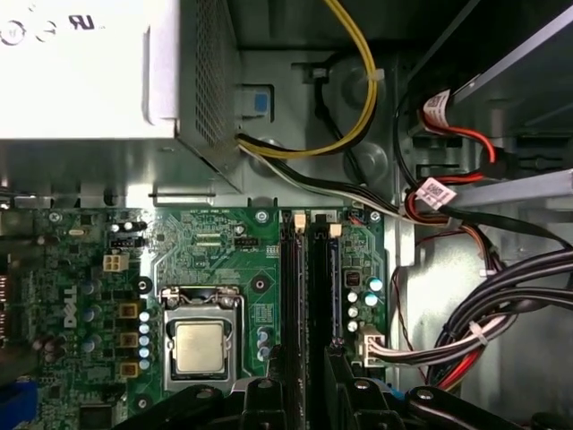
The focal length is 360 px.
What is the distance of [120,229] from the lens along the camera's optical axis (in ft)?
0.735

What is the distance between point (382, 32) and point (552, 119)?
0.363 feet

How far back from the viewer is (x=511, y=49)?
131 mm

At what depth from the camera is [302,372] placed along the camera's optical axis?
220 millimetres

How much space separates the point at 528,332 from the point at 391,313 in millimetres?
104

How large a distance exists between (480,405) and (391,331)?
3.44 inches

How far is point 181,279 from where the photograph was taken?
227 mm

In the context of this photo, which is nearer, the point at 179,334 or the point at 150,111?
the point at 150,111

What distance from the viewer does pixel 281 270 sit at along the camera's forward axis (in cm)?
22.5

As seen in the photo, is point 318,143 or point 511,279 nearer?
point 511,279

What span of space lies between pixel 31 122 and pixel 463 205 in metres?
0.156

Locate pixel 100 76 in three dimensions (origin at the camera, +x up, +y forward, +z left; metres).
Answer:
(0.035, 0.087, 0.046)

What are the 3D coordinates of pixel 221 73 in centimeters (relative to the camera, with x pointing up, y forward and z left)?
(6.5, 15.7, 2.8)

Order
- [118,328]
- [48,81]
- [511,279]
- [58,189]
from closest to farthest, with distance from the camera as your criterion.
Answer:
[48,81]
[511,279]
[58,189]
[118,328]

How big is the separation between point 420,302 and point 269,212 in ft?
0.398

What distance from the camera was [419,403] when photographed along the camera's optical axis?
9.4 cm

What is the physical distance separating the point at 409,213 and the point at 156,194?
159 mm

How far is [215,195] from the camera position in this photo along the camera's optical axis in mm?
234

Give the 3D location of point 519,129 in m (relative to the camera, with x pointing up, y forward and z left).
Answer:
(0.056, 0.218, -0.146)

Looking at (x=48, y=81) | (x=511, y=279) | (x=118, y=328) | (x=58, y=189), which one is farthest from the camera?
(x=118, y=328)

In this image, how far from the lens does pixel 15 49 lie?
87 millimetres

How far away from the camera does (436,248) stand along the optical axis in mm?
246

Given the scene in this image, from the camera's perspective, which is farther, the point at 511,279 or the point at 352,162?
the point at 352,162
